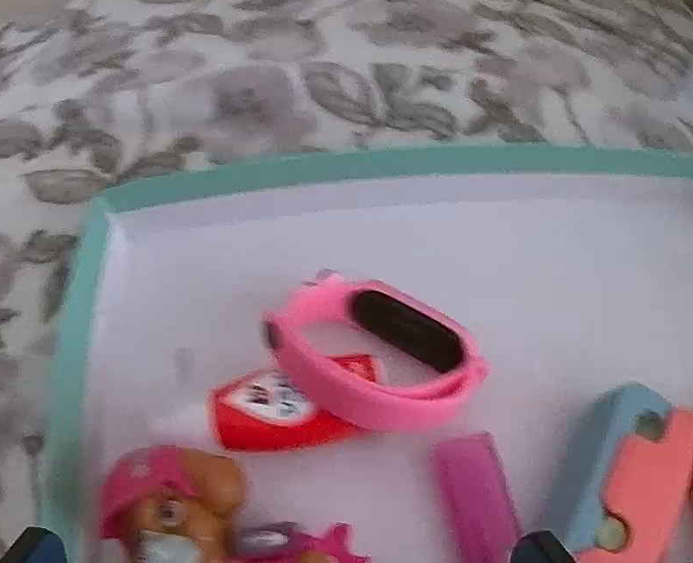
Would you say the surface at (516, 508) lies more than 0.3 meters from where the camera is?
No.
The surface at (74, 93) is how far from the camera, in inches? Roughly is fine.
Approx. 11 inches.
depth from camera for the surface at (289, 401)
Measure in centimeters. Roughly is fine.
Approx. 15 centimeters.
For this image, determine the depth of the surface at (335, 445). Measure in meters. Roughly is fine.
Approx. 0.16 meters.
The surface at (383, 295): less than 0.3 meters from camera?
Yes.
